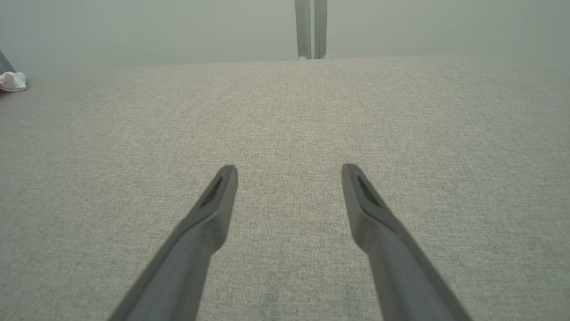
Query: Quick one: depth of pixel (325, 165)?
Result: Approx. 23.3cm
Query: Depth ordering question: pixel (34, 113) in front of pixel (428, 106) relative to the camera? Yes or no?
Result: No
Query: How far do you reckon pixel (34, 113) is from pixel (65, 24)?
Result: Approx. 56.6cm
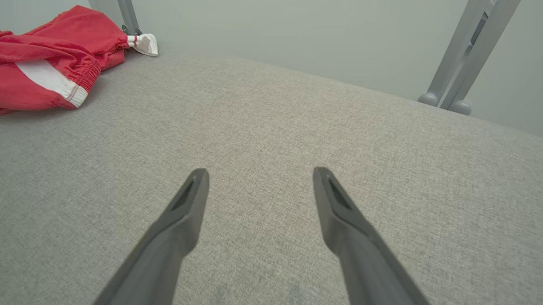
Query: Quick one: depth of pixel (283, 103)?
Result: Approx. 32.7cm
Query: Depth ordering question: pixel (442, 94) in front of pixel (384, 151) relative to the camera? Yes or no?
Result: No
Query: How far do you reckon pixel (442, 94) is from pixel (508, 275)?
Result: Approx. 54.7cm
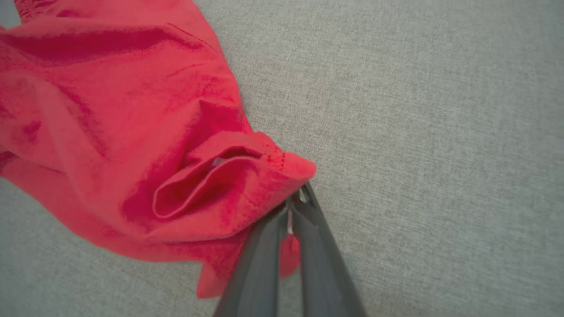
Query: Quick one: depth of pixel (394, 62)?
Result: Approx. 15.2cm
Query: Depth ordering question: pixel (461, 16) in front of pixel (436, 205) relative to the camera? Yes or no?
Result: No
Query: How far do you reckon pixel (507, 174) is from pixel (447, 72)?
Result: Approx. 7.5cm
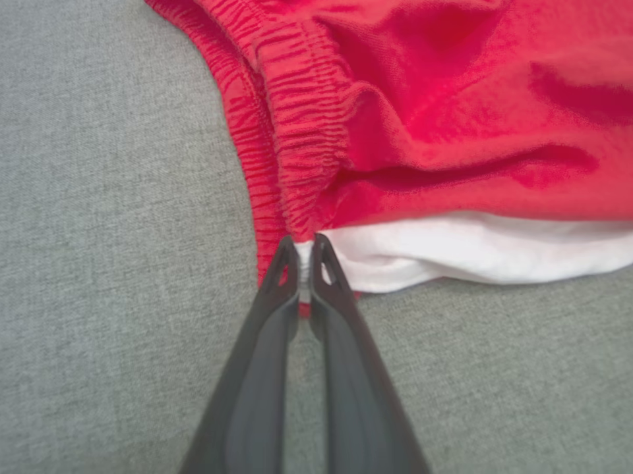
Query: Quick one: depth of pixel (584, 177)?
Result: Approx. 11.8cm
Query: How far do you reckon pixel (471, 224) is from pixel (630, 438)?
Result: Approx. 9.4cm
